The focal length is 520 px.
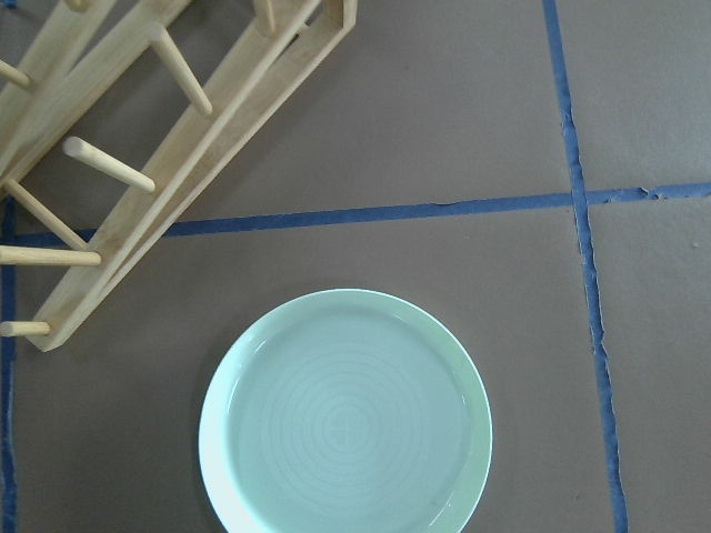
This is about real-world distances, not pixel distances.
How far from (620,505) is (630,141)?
25.8cm

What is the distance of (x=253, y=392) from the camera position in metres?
0.347

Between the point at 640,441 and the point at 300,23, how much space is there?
1.156 feet

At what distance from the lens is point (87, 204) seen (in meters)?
0.360

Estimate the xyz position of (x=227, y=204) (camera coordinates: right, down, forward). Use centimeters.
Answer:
(-9.1, -4.6, 36.4)

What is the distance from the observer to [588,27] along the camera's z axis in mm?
391

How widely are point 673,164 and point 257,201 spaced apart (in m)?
0.305

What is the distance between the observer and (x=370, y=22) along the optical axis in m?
0.385

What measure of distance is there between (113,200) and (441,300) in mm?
240

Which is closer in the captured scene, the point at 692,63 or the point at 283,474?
the point at 283,474

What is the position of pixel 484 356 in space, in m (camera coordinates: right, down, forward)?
(0.089, 0.061, 0.358)

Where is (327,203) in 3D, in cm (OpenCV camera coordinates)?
(-2.1, -4.7, 36.7)

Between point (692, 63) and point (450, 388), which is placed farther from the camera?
point (692, 63)

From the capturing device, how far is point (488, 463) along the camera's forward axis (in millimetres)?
339

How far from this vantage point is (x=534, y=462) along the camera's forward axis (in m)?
0.351

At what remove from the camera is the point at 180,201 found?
0.350m

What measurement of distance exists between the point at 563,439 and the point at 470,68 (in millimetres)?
273

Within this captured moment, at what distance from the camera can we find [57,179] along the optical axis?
36.1 cm

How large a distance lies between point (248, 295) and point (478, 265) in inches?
6.39

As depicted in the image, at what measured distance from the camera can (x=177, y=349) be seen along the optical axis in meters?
0.352

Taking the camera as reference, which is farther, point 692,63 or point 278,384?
point 692,63
